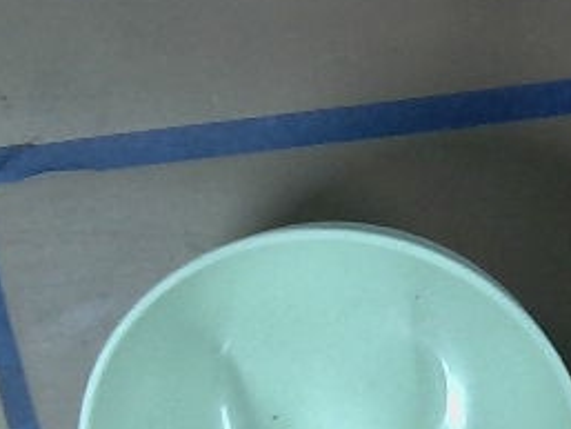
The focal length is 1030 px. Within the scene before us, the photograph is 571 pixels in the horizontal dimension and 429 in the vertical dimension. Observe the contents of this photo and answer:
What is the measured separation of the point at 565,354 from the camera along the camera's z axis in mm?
304

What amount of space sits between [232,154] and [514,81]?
84 mm

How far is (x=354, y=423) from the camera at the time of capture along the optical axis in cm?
31.9

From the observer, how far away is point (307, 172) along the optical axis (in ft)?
0.997

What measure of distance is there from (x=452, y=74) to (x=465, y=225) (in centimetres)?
4.4

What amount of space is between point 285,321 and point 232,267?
0.031m

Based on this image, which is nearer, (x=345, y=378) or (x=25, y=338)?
(x=345, y=378)

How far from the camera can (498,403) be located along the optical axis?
293 millimetres

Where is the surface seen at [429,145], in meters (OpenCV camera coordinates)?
(0.041, -0.020, 0.295)

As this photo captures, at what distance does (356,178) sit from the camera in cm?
30.2

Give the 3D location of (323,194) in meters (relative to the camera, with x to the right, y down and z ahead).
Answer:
(0.011, -0.006, 0.305)

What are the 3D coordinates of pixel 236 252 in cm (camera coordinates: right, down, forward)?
(-1.2, 1.0, 26.4)

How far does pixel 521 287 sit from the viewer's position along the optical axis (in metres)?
0.301

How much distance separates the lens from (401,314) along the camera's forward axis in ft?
0.999

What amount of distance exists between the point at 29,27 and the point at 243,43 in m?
0.060

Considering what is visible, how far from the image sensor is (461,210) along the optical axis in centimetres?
29.8

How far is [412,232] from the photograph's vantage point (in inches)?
11.92

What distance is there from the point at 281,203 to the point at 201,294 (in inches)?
1.44

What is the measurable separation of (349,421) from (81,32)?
138 millimetres
